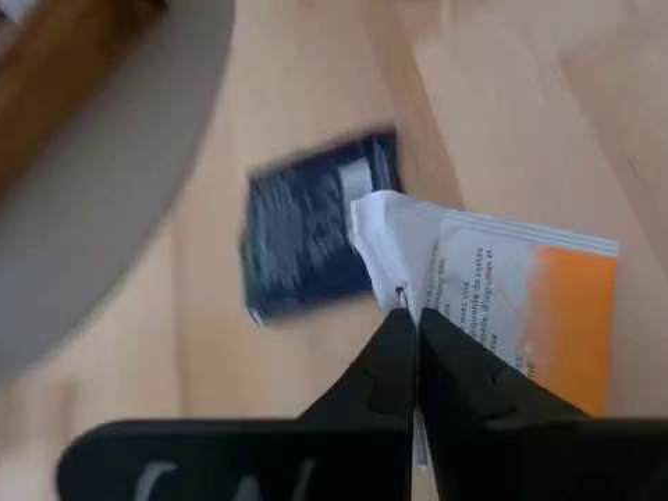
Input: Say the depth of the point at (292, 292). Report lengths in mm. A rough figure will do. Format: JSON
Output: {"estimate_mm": 172}
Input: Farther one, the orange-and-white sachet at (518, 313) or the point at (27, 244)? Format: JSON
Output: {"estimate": "point at (27, 244)"}
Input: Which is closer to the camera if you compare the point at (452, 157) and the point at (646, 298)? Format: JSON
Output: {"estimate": "point at (646, 298)"}
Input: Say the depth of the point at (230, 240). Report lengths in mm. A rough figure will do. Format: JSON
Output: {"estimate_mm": 205}
